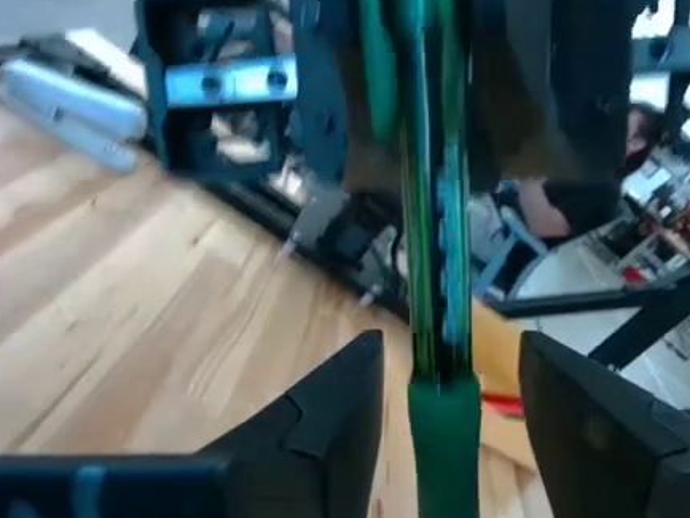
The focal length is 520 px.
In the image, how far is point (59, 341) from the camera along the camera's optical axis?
35.1cm

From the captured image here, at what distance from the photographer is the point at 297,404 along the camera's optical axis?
73 millimetres

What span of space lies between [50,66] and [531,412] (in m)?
0.590

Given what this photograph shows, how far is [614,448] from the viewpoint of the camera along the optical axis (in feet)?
0.202

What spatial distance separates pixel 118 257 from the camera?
0.437 meters

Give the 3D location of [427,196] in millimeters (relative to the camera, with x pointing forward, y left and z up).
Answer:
(97, -16, 12)

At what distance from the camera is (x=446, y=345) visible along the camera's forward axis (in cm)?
10.0

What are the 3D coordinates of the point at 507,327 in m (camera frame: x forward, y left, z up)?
(0.586, -0.191, -0.080)

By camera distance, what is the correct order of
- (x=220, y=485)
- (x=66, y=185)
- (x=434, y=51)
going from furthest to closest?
(x=66, y=185)
(x=434, y=51)
(x=220, y=485)

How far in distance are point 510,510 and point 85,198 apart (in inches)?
18.81

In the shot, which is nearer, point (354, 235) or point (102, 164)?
point (102, 164)

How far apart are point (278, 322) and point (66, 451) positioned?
0.704ft

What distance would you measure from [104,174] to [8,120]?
0.083 meters

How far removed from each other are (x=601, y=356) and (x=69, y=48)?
28.05 inches

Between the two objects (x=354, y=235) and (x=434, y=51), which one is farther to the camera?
(x=354, y=235)

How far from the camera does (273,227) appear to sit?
23.48 inches

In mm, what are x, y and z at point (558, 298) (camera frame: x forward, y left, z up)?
(599, -260, -48)

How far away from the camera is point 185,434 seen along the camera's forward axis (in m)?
0.350

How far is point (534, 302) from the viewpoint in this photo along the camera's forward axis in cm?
60.8

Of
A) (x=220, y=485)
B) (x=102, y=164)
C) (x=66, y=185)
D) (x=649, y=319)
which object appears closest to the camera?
(x=220, y=485)

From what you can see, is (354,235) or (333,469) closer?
(333,469)

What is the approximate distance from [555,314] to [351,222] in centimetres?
27.1

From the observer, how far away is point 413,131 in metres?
0.096
